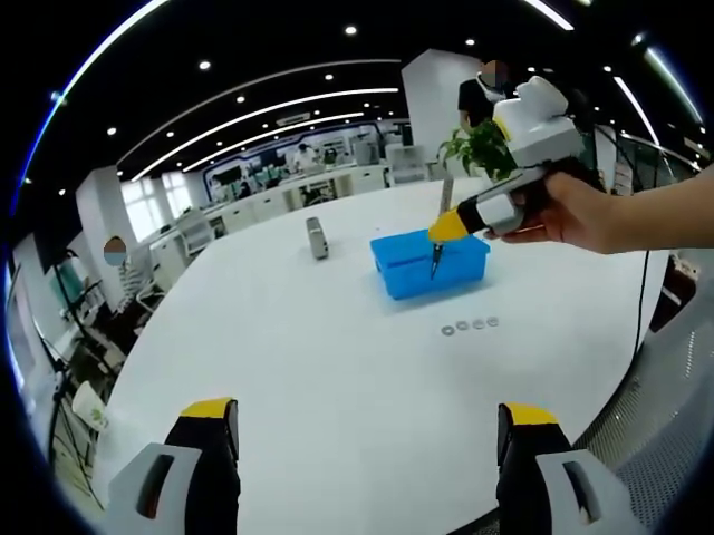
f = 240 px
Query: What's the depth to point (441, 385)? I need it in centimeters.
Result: In this image, the depth of point (441, 385) is roughly 20.9 cm.
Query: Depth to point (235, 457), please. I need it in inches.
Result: In camera coordinates, point (235, 457) has a depth of 2.7 in.
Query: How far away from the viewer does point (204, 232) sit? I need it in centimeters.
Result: The distance between the lens and point (204, 232) is 223.2 cm.
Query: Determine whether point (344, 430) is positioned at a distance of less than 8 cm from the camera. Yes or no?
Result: No.
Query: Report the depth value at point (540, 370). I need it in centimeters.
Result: Relative to the camera, point (540, 370) sits at a depth of 18.9 cm.
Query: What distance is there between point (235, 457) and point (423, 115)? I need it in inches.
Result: The distance from point (235, 457) to point (423, 115) is 162.8 in.
